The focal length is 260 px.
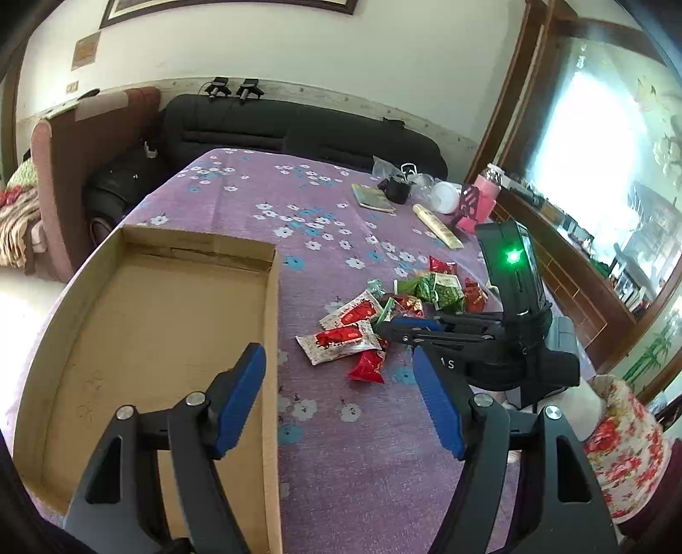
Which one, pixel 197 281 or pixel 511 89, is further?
pixel 511 89

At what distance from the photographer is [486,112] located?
4.699ft

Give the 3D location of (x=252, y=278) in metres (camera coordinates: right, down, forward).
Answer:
(-0.097, -0.004, 0.284)

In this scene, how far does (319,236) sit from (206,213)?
7.02 inches

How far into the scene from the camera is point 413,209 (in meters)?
0.567

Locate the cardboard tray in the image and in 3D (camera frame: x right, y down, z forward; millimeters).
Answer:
(141, 307), at (-194, 26, 204)

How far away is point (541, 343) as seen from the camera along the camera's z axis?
4.70 inches

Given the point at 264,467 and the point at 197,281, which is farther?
the point at 197,281

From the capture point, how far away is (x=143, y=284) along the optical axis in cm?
22.4

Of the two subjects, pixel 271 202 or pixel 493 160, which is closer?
pixel 271 202

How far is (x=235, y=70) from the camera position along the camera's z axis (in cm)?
112.7

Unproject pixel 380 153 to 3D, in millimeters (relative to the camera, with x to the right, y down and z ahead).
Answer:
(242, -753, 1402)

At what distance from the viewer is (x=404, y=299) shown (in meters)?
0.287

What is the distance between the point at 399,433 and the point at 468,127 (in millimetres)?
2046

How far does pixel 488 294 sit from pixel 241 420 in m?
0.435

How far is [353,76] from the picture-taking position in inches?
49.97

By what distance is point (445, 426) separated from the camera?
0.072 metres

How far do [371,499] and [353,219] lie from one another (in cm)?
41.9
